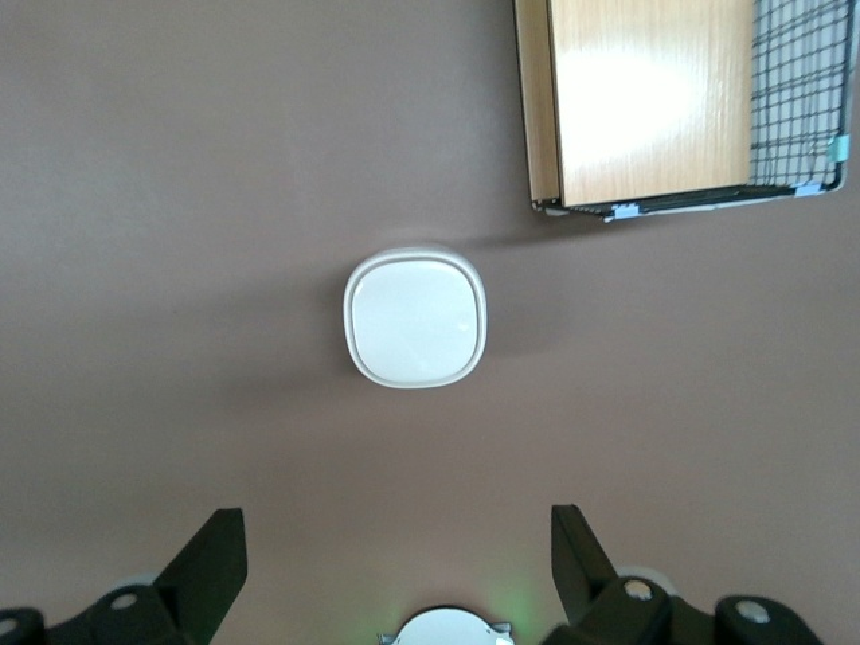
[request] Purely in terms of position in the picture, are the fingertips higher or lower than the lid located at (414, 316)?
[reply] The fingertips are lower in the picture.
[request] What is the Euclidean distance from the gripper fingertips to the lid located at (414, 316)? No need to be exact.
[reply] The gap is 13 in.
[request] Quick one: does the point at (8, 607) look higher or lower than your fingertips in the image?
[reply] In the image, the point at (8, 607) appears lower than the fingertips.
